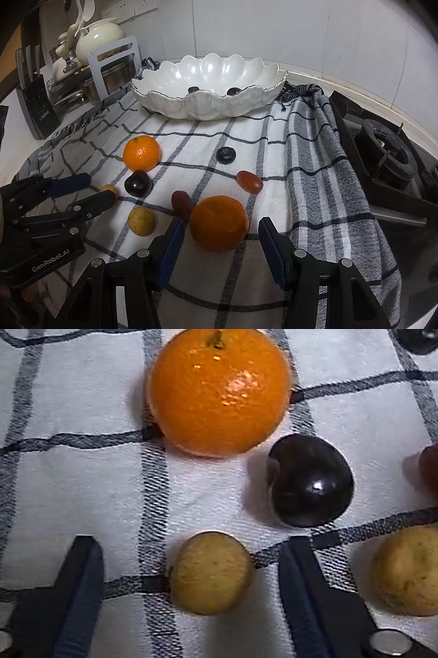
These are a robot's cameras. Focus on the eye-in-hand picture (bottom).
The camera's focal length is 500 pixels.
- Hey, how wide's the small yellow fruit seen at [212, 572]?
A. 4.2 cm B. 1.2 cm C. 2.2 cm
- C.
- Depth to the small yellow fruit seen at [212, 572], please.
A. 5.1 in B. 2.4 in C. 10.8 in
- A.
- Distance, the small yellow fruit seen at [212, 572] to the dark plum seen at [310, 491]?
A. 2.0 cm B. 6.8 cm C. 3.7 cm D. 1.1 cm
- C.
